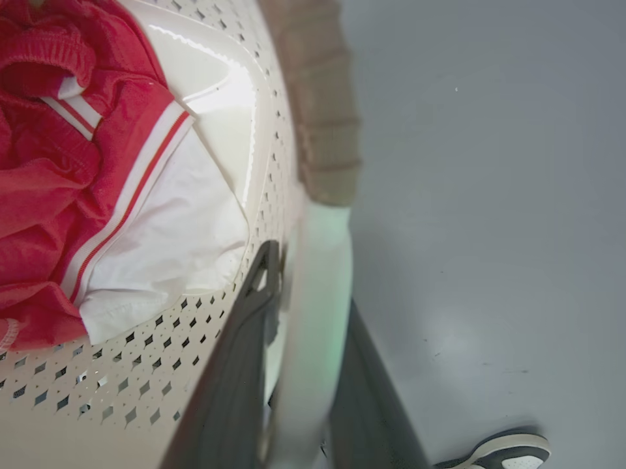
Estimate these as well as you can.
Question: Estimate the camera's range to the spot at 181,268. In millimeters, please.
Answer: 222

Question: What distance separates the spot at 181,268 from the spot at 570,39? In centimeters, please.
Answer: 42.2

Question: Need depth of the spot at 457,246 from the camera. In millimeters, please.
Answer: 415

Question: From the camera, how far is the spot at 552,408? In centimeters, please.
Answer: 54.1

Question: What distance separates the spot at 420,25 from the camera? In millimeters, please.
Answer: 321

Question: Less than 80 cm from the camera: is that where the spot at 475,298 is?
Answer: Yes.

